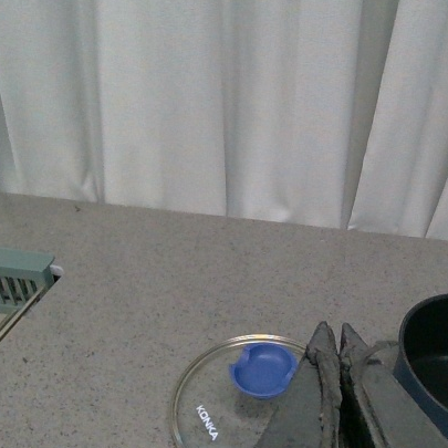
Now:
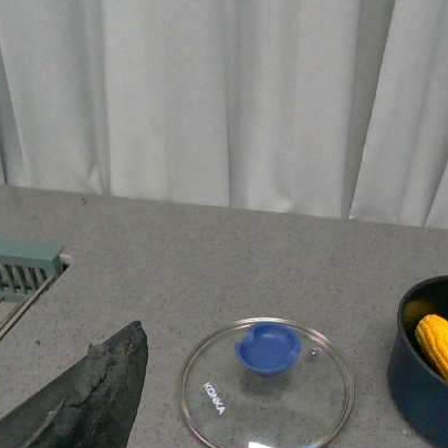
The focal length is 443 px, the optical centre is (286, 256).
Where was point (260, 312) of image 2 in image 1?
[256, 328]
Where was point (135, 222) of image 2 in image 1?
[129, 231]
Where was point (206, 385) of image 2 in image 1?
[199, 408]
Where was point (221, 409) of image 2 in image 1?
[214, 435]
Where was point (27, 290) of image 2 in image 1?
[16, 301]
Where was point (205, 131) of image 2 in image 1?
[201, 138]
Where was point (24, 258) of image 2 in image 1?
[14, 269]
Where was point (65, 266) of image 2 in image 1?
[56, 277]
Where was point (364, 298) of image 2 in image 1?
[363, 313]
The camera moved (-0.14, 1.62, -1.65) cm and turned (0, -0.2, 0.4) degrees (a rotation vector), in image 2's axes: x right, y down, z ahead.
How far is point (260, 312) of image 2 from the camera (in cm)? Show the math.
Same point in image 1: (256, 328)
Lens distortion: small
With the camera's turn undone = (256, 328) rotated by (0, 0.2, -0.4) degrees = (258, 328)
Parallax in y = 328 - 312 = 16 px
Pixels from centre = 328 - 256 = 72 px
Depth = (focal length * move down - pixels from centre * move ahead) / parallax = (443 * 1.62 - 72 * (-1.65)) / 16 = (717.66 - (-118.8)) / 16 = 836.46 / 16 = 52.3 cm
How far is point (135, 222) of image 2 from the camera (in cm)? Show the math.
Same point in image 1: (129, 231)
Lens distortion: small
With the camera's turn undone = (129, 231) rotated by (0, 0.2, -0.4) degrees = (131, 232)
Parallax in y = 232 - 222 = 10 px
Pixels from centre = 232 - 256 = -24 px
Depth = (focal length * move down - pixels from centre * move ahead) / parallax = (443 * 1.62 - (-24) * (-1.65)) / 10 = (717.66 - 39.6) / 10 = 678.06 / 10 = 67.8 cm
